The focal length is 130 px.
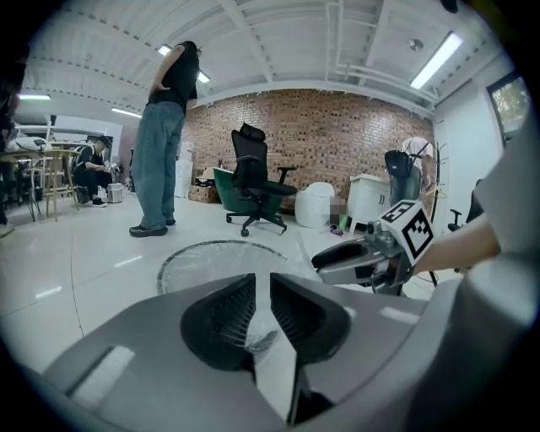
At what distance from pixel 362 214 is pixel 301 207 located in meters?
0.87

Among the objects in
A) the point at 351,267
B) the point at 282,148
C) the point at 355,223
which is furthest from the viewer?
the point at 282,148

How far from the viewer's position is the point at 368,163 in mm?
1685

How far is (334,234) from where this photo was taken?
54.38 inches

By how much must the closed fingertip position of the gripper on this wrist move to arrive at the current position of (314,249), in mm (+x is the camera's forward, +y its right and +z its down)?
(825, 365, 217)

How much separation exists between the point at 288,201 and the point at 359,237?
4.093 feet

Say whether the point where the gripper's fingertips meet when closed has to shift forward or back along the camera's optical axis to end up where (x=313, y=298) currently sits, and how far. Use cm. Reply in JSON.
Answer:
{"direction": "back", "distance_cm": 4.2}

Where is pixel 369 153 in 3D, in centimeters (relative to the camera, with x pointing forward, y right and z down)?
(164.9, 170.1, -101.8)

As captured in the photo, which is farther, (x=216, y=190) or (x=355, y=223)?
(x=216, y=190)

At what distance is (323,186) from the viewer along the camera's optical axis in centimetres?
167.6

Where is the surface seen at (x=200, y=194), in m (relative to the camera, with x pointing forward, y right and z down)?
(2.299, -1.276, -0.390)

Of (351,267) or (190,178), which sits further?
(190,178)

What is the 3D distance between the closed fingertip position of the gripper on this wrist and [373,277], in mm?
162

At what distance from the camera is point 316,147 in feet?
6.27

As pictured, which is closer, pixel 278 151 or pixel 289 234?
pixel 289 234

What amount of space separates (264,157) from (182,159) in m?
2.17

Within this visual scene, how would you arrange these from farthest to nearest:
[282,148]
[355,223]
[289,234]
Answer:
[282,148], [355,223], [289,234]

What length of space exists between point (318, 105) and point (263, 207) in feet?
7.00

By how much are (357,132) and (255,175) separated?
1935 mm

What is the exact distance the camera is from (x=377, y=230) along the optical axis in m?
0.17

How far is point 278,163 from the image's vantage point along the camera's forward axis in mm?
2155

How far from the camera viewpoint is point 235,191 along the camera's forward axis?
1.79m

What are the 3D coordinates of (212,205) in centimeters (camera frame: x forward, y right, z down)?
(215.3, -95.5, -16.1)

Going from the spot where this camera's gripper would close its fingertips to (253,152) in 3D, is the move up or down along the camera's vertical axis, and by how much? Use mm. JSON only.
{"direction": "up", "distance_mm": 759}

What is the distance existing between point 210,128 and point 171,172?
2348 mm

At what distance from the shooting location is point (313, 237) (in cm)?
121.0

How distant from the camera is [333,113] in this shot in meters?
1.71
